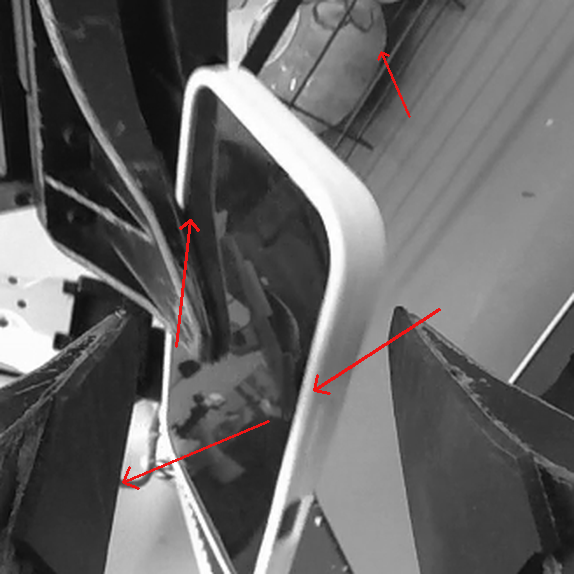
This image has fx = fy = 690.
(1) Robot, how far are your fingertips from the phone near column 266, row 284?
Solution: 1.1 cm
